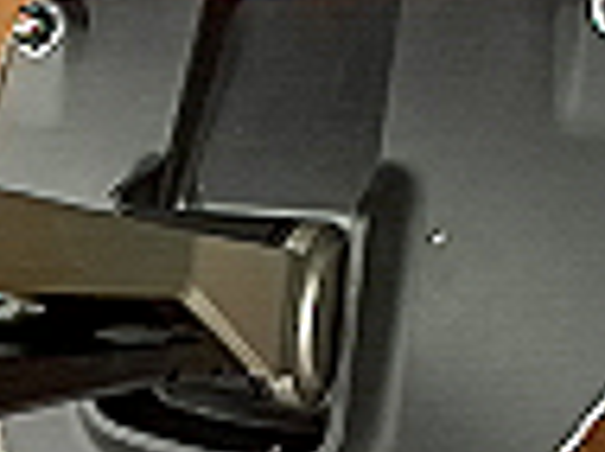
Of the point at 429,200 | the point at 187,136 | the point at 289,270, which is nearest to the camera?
the point at 289,270

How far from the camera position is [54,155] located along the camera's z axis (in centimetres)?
56.0

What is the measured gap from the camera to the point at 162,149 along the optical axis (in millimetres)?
513

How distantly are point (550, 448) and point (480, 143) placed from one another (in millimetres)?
212

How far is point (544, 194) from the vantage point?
15.09 inches

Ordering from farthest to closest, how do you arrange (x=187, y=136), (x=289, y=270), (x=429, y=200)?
(x=187, y=136)
(x=429, y=200)
(x=289, y=270)

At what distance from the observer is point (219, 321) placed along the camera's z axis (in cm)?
28.9

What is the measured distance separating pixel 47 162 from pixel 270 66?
0.733ft

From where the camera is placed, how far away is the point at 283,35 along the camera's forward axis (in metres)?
0.548

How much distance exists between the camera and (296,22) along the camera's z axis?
1.799 feet

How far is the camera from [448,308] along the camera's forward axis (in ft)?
1.265

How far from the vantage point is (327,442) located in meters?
0.366

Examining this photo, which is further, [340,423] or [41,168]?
[41,168]

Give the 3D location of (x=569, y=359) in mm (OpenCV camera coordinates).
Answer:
(171, 86, 350)

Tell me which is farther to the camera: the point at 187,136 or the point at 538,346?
the point at 187,136

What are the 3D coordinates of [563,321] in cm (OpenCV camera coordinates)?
(17.0, 6.2, 35.7)

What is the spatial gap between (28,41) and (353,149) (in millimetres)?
350

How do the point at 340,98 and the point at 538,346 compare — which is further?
the point at 340,98

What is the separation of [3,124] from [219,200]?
0.247 meters

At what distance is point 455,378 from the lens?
1.220 feet

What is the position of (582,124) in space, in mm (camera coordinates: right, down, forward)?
(196, -72, 385)

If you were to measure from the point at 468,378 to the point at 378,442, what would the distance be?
73mm

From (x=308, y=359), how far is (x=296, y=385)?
20mm
